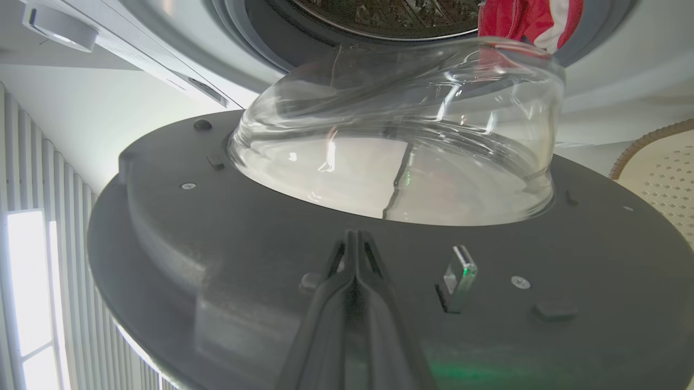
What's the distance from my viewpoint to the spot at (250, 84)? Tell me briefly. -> 33.8 cm.
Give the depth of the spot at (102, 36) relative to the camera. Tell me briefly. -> Around 21.3 cm.
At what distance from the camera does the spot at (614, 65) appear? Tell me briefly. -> 21.3 cm or so.
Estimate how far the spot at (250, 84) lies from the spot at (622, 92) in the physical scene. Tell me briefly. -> Straight line: 41.6 cm.
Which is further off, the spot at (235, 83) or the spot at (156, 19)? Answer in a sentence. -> The farther one is the spot at (235, 83).
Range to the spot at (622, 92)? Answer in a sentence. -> It's 25.4 cm away.
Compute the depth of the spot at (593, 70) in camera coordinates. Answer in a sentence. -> The spot at (593, 70) sits about 22.7 cm away.
